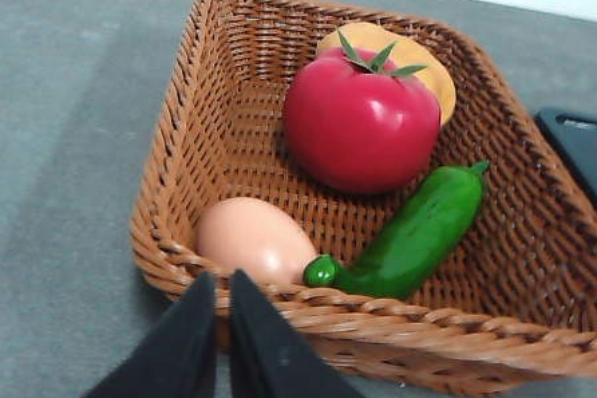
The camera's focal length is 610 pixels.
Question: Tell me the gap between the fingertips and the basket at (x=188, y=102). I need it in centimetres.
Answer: 17.0 cm

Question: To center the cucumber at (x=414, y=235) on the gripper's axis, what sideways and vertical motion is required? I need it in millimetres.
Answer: Right 85 mm, down 64 mm

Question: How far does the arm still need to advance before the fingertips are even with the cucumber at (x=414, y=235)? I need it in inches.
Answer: 5.4 in

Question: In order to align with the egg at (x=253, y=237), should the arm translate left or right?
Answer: Right

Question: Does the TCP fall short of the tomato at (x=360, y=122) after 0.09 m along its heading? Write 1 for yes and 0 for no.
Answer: 1

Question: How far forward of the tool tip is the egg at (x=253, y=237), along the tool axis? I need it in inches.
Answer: 4.3 in

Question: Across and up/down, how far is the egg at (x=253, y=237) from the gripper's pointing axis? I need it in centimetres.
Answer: Right 1.1 cm, down 4.9 cm

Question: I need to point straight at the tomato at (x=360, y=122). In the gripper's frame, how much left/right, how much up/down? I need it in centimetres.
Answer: Right 6.7 cm, down 2.5 cm

